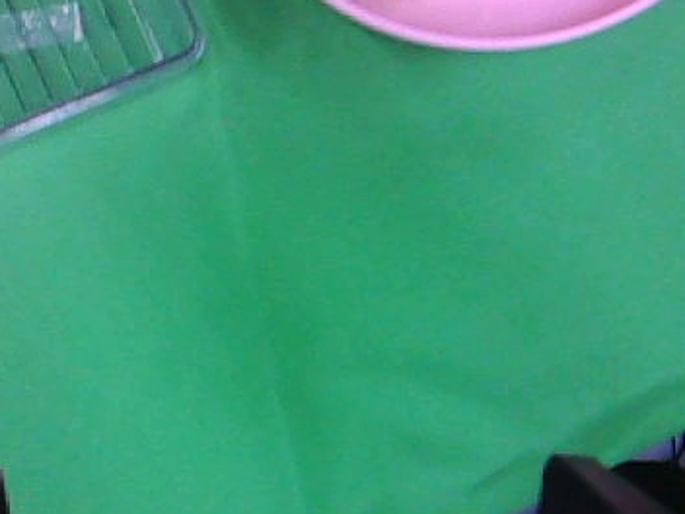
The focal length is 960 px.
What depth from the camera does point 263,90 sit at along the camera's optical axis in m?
0.374

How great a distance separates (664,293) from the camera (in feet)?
1.271

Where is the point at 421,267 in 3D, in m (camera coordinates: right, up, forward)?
(0.031, -0.004, 0.378)

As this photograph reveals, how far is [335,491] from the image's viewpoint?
37.3 centimetres

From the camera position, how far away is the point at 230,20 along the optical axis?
37.3 centimetres

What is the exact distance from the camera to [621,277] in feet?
1.266

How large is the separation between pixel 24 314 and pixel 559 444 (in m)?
0.215

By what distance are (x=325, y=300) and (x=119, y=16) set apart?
13.6cm

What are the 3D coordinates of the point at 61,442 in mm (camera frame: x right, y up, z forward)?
(-108, -72, 362)

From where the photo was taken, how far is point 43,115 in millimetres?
365

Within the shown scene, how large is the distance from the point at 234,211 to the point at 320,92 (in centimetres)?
5.7

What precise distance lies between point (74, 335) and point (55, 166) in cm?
6.6

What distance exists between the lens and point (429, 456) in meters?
0.377

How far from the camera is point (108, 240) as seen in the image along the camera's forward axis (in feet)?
1.201

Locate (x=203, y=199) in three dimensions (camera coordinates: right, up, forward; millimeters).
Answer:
(-54, 22, 370)

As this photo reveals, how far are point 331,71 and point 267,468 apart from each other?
15.7 centimetres

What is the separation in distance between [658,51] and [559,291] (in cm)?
10.1

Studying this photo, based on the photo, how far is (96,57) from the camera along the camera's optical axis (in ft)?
1.206
